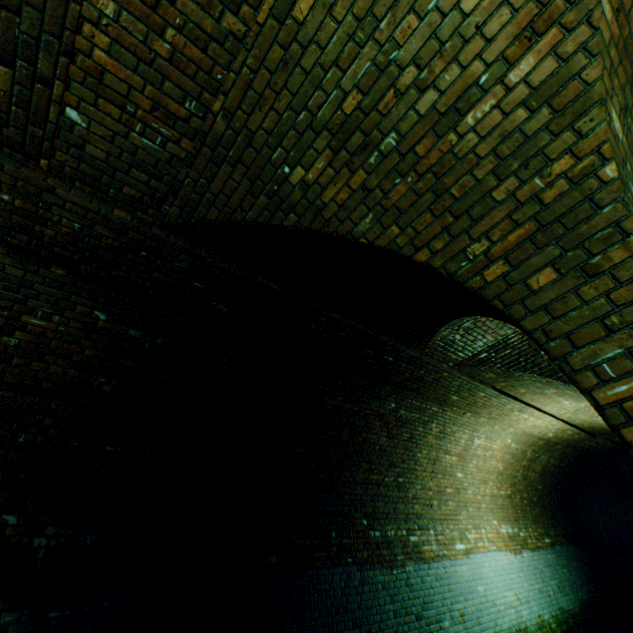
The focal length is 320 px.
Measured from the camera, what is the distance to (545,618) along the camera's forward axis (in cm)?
770

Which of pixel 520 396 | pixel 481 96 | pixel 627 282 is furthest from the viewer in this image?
pixel 520 396

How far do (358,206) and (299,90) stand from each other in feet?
2.86

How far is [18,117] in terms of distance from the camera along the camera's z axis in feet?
7.17

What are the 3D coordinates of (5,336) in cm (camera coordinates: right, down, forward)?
(-317, 20, 325)

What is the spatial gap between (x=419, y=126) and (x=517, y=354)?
4557 mm

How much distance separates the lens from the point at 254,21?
1.98 metres

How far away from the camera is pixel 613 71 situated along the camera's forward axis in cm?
172

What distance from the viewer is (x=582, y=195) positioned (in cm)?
169

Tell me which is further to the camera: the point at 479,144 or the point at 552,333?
the point at 479,144

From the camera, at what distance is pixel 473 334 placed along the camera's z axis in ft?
16.1

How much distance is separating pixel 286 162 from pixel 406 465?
6577 millimetres

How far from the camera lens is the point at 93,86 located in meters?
2.13

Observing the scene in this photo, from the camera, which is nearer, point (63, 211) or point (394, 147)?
point (394, 147)

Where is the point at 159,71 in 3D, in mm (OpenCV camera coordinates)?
(-1037, -1629, 2113)

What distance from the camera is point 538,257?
5.93ft

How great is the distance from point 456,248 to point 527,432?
9236 millimetres

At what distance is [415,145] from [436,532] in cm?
772

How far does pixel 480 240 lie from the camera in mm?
2009

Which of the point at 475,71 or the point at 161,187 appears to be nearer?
the point at 475,71

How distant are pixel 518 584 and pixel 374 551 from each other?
5015 millimetres

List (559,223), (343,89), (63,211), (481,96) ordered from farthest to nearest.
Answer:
(63,211) > (343,89) > (481,96) > (559,223)

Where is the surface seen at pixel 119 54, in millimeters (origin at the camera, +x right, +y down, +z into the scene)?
(-1255, -1671, 2026)
